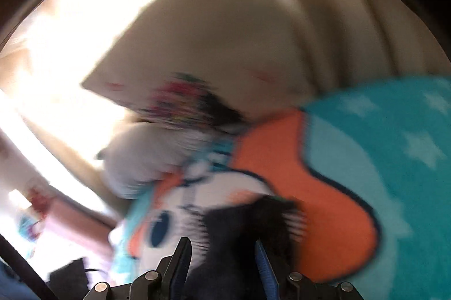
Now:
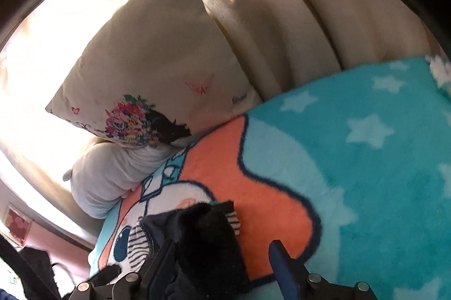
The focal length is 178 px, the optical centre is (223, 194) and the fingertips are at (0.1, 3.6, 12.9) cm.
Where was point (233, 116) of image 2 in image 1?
[288, 108]
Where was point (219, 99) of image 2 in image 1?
[277, 89]
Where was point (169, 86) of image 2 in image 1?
[229, 68]
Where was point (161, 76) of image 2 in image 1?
[221, 57]
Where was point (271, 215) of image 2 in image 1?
[337, 219]
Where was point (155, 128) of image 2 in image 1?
[207, 111]
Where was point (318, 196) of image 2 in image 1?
[381, 206]
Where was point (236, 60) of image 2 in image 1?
[298, 52]
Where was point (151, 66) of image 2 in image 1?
[212, 45]
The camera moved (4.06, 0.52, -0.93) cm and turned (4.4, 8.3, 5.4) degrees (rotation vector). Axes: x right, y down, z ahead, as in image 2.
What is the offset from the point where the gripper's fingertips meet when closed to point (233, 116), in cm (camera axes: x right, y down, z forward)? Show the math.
Same point in image 1: (288, 108)
Lens distortion: too large to triangulate
Depth by eye ≈ 28.8 cm
Right of the camera ≈ 1.8 cm
Down from the camera ≈ -13.7 cm
Offset = (right, down, depth) − fingertips = (1.8, -13.7, 28.8) − (0.1, 3.6, 12.9) = (1.7, -17.3, 15.9) cm
Between the fingers? no
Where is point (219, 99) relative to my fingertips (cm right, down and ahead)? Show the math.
Same point in image 1: (277, 89)
Lens distortion: too large to triangulate
Depth by eye ≈ 25.2 cm
Right of the camera ≈ -0.6 cm
Down from the camera ≈ -15.1 cm
Offset = (right, down, depth) − fingertips = (-0.6, -15.1, 25.2) − (0.1, 3.6, 12.9) = (-0.7, -18.7, 12.3) cm
Between the fingers? no
